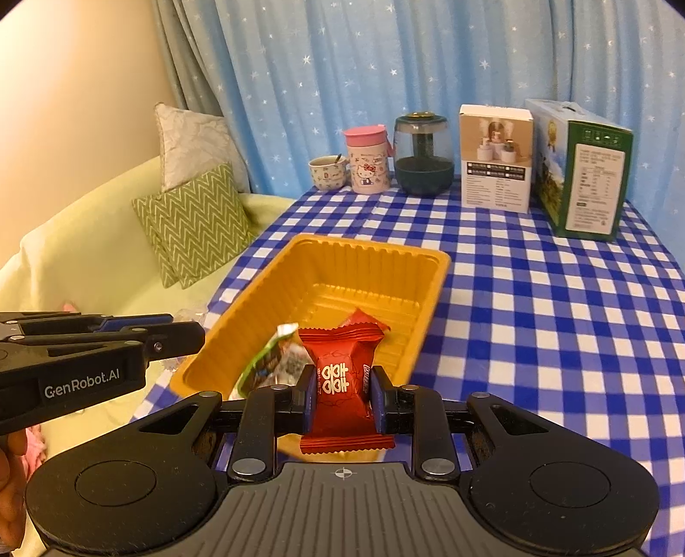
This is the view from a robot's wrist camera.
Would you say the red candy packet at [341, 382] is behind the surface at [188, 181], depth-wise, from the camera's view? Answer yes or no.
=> No
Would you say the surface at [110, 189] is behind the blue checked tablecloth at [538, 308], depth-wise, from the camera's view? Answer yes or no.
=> Yes
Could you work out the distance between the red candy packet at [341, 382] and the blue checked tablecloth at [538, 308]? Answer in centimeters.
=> It's about 34.1 cm.
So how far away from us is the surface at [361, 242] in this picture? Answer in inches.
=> The depth is 16.4 in.
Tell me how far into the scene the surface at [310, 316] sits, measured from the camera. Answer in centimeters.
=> The camera is 41.8 cm from the surface at [310, 316].
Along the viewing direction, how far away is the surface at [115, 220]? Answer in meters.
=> Depth: 1.031 m.
